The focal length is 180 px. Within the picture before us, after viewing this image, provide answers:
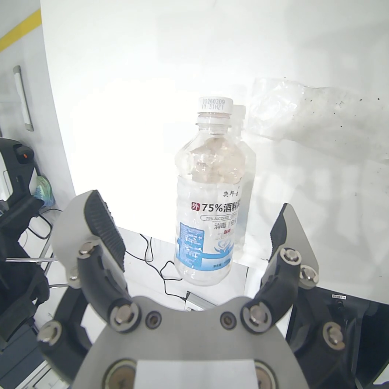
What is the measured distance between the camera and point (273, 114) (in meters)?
0.159

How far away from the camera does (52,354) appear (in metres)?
0.054

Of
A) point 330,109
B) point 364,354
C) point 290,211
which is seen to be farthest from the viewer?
point 364,354

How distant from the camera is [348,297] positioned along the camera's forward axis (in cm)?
52.4

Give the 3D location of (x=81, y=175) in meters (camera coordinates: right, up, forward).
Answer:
(-0.200, 0.034, 0.305)

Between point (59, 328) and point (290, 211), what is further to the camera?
point (290, 211)

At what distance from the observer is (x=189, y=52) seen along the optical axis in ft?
0.561

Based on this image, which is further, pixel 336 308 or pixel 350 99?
pixel 336 308

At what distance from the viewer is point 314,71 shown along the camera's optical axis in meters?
0.136

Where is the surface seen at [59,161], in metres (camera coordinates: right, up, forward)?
(-1.058, 0.253, 1.330)

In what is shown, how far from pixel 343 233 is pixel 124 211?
28.9cm

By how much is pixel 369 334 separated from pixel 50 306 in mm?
3566

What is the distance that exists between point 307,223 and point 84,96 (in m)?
0.330

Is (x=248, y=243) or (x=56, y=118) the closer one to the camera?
(x=248, y=243)

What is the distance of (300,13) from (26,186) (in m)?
1.912

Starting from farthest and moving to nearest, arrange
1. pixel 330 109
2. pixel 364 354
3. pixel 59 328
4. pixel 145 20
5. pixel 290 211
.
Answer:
pixel 364 354 → pixel 145 20 → pixel 330 109 → pixel 290 211 → pixel 59 328

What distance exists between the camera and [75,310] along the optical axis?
0.221 feet

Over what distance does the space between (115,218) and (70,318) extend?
0.259 m

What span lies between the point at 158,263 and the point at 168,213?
1.084 metres

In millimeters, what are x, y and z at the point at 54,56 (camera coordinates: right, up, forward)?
(-212, 208, 245)

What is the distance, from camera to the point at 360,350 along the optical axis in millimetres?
499

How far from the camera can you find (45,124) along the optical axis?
1262 millimetres

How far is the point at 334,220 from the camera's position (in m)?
0.166
